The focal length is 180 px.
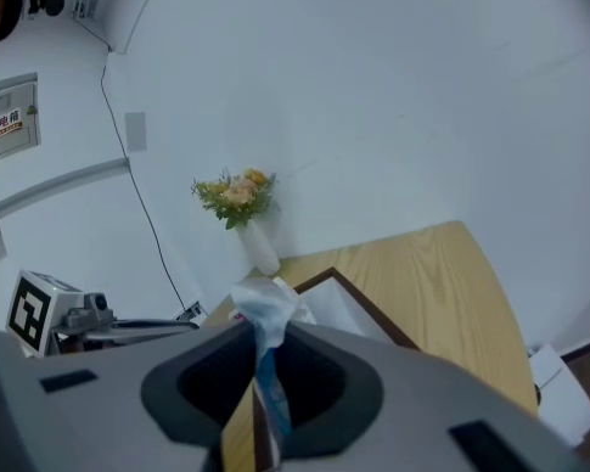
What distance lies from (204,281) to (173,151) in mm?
660

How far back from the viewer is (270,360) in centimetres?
9.6

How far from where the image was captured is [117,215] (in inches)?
23.17

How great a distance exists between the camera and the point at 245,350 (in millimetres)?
86

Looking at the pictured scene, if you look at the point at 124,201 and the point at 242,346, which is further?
the point at 124,201

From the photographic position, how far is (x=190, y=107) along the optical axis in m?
0.485

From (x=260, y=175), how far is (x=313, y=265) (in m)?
0.275

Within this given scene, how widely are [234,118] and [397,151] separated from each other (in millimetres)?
428

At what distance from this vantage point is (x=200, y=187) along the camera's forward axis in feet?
1.336

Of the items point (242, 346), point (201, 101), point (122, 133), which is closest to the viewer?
point (242, 346)

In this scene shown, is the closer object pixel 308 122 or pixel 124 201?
pixel 308 122

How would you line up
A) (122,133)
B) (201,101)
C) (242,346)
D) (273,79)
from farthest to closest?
(122,133) > (201,101) > (273,79) > (242,346)

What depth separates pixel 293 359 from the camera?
0.083 meters

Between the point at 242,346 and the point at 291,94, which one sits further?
the point at 291,94

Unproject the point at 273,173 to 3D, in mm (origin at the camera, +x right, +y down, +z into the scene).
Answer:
(-56, -171, 481)

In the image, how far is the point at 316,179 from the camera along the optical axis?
44.1 centimetres

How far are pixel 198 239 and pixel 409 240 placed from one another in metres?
0.778

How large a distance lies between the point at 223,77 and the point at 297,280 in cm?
60.3

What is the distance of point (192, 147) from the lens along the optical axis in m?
0.557

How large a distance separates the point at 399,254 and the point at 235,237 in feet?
1.687

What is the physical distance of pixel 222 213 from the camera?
1.545 feet

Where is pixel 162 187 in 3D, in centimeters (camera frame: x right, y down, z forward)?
(-64.2, -23.8, 73.5)

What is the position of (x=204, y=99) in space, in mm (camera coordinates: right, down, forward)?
(-269, -439, 451)
